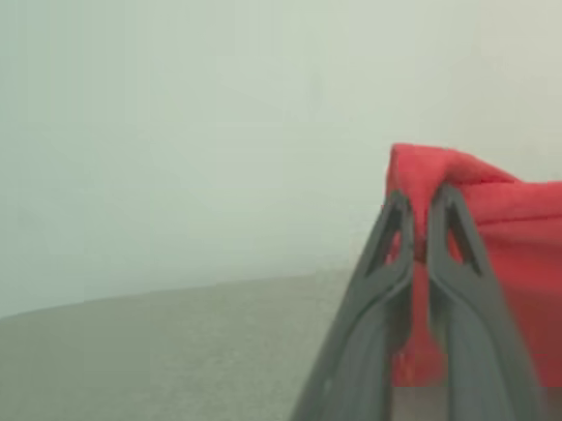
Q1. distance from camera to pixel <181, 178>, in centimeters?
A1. 59.7 cm.

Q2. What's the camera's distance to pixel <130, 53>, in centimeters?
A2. 55.1 cm.

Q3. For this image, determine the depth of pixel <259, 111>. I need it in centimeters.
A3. 55.8 cm.

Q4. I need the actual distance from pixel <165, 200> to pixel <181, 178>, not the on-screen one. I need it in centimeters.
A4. 3.3 cm.

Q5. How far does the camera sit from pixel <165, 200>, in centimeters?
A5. 60.8 cm.

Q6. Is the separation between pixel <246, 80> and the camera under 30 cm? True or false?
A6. False.

